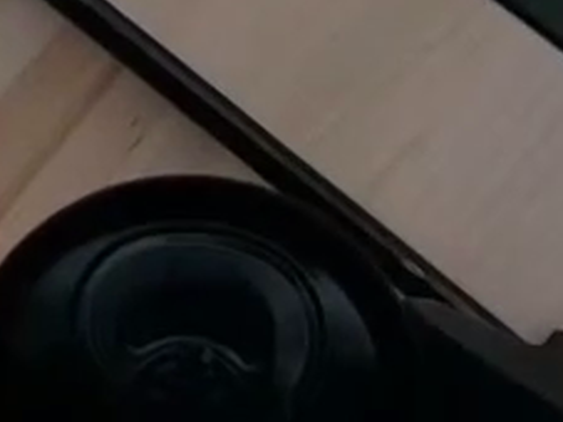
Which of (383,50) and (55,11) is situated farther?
(55,11)

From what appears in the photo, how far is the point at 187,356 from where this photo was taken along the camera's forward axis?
8.9 cm

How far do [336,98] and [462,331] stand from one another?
0.376 feet

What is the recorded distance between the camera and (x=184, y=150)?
24.4 centimetres

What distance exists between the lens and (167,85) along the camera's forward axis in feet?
0.778

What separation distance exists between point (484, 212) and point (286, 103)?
0.055m

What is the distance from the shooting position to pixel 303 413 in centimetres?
9.1

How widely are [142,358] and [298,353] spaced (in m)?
0.017

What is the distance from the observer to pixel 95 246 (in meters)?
0.092

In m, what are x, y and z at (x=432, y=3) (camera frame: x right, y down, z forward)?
(0.037, -0.052, 0.212)

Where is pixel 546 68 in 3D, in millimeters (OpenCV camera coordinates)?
(64, -35, 213)

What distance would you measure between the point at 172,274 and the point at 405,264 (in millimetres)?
125

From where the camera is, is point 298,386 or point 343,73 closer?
point 298,386

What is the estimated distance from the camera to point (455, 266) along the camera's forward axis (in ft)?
0.677

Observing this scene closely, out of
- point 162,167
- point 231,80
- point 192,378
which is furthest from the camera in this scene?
point 162,167

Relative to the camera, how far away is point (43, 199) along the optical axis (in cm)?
24.2

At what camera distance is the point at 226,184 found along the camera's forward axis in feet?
0.314

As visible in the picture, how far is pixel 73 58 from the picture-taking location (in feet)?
0.802

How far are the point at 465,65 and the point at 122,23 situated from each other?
0.087 metres

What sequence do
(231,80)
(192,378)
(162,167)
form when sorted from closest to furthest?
(192,378) < (231,80) < (162,167)

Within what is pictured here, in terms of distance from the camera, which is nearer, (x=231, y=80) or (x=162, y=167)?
(x=231, y=80)

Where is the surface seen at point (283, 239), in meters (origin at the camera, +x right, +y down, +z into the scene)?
(0.000, 0.003, 0.094)

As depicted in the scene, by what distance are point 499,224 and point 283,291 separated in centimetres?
12.7
